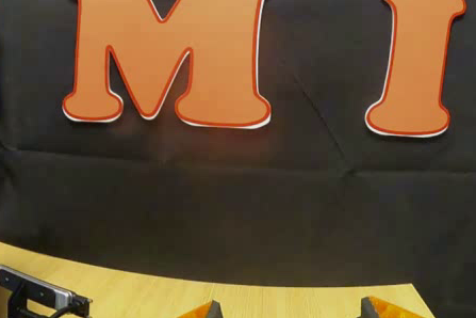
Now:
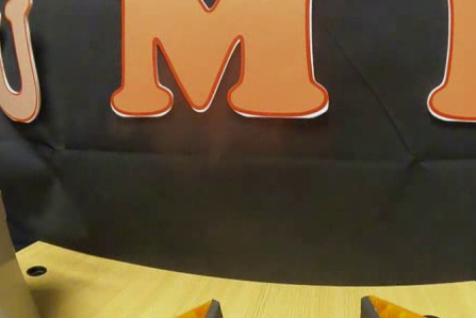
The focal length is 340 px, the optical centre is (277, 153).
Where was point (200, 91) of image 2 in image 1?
[149, 99]
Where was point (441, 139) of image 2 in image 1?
[377, 151]
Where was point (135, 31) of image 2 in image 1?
[90, 37]
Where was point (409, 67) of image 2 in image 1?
[349, 83]
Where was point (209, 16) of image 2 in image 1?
[161, 26]
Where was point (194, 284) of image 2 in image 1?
[142, 283]
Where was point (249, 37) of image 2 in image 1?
[198, 49]
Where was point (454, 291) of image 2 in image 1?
[390, 293]
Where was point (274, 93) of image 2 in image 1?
[219, 104]
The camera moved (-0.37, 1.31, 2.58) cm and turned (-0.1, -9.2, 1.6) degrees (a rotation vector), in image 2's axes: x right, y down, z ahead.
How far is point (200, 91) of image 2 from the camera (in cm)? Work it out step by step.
In image 1: (149, 99)
Lens distortion: too large to triangulate
Depth ~ 46.2 cm
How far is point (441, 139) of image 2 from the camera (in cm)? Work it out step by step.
In image 1: (377, 151)
Lens distortion: too large to triangulate
Depth ~ 44.1 cm
